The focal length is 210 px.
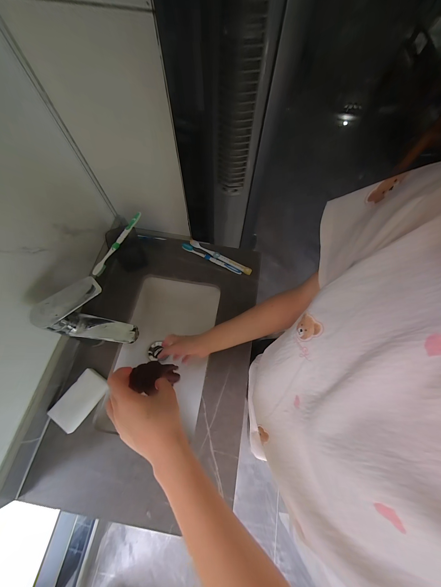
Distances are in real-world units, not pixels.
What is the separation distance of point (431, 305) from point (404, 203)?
0.303ft

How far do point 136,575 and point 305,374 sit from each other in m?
1.422

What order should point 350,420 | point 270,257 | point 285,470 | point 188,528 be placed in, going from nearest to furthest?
point 350,420
point 188,528
point 285,470
point 270,257

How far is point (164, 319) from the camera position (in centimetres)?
62.7

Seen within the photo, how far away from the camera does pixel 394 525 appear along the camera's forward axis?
0.442 feet

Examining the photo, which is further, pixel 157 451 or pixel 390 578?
pixel 157 451

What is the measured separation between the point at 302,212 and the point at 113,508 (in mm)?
1877

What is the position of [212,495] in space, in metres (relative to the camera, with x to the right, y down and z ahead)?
(-0.009, 0.213, 0.223)

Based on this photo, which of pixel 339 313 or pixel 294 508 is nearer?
pixel 339 313

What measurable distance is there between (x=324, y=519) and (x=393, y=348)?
175 millimetres

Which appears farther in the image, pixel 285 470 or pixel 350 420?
pixel 285 470

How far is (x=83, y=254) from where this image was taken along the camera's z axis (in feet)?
1.536

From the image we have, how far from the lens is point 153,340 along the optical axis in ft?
2.040

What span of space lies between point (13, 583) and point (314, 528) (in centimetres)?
137.2

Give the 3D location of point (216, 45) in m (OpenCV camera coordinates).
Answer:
(-0.009, -0.618, 0.526)

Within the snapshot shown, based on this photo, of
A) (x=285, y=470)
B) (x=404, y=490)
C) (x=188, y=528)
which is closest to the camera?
(x=404, y=490)

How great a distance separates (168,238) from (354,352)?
0.517 m

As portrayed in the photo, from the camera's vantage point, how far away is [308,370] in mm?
230

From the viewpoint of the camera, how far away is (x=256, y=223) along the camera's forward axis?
1653mm

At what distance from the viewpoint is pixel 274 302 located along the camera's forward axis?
390 mm

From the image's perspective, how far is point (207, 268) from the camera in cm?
56.0

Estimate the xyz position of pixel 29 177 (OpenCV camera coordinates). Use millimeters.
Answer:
(-365, -221, 403)

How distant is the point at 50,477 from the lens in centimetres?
38.9
